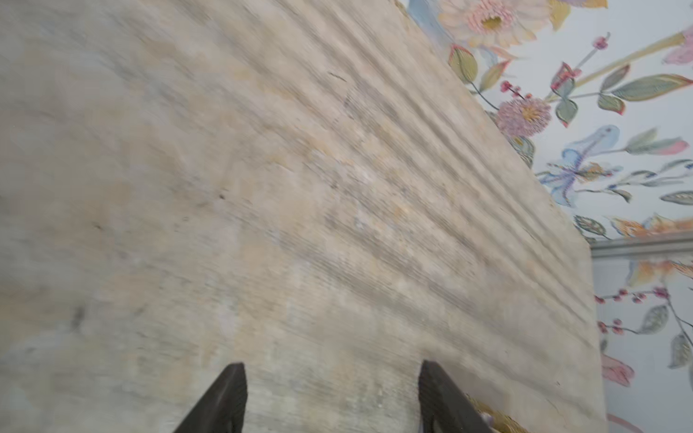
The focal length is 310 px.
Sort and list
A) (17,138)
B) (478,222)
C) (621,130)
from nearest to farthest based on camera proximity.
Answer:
1. (17,138)
2. (478,222)
3. (621,130)

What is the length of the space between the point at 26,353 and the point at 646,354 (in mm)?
953

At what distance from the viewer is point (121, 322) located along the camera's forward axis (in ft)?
0.533

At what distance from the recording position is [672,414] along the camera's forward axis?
620 mm

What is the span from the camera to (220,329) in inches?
7.63

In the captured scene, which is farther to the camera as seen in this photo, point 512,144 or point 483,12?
point 512,144

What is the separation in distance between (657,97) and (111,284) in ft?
2.178

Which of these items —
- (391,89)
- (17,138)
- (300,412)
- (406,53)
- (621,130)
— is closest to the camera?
(17,138)

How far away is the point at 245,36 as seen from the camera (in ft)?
0.789

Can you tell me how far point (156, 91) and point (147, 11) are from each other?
0.171 feet

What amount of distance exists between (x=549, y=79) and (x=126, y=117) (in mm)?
538

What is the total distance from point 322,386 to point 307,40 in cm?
27.2

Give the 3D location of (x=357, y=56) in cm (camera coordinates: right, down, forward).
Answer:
(1.1, -15.7, 32.5)

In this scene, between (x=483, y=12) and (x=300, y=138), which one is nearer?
(x=300, y=138)

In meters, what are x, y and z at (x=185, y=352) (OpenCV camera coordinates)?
(-0.092, 0.073, 0.180)

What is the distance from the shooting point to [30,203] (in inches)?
5.74

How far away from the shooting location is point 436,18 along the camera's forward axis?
1.425 ft

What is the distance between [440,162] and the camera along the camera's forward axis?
1.294 feet

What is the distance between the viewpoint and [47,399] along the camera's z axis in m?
0.141

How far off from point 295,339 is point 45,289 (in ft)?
0.467

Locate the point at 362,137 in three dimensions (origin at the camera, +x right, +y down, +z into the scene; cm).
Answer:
(1.5, -7.4, 30.9)

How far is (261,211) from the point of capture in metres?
0.225

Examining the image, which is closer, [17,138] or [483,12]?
[17,138]
